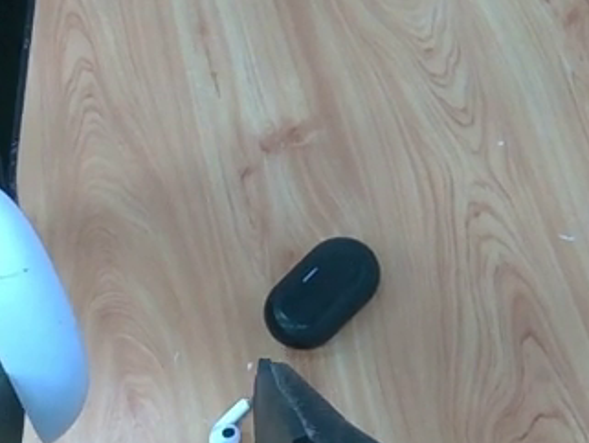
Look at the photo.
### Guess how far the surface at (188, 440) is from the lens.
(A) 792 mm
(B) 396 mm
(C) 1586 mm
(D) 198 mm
(B) 396 mm

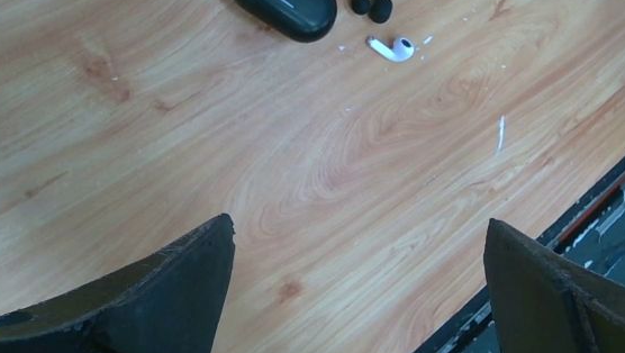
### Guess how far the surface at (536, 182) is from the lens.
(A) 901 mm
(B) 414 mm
(B) 414 mm

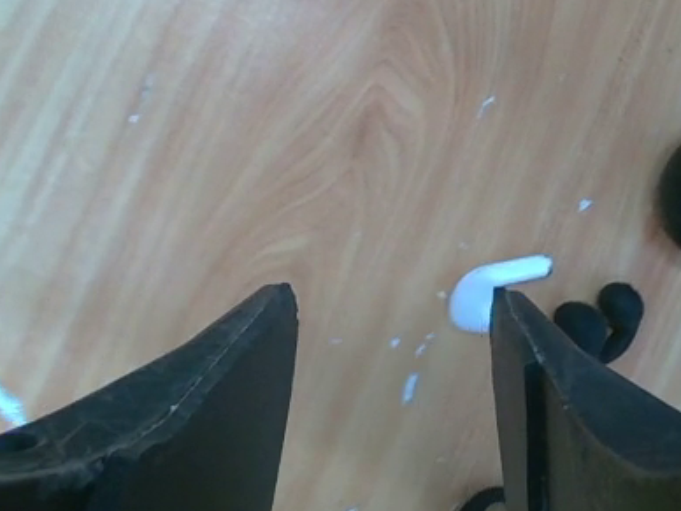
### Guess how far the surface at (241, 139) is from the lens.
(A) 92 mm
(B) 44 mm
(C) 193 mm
(C) 193 mm

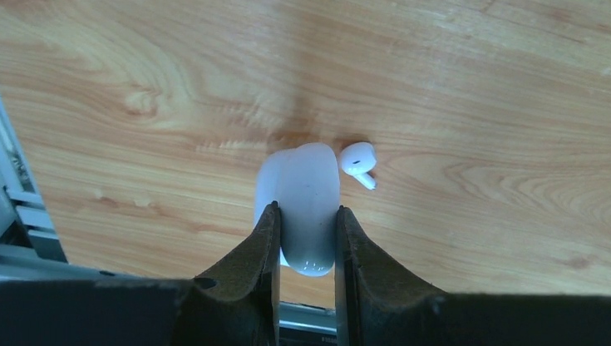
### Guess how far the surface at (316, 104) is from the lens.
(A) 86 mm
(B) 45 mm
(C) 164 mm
(C) 164 mm

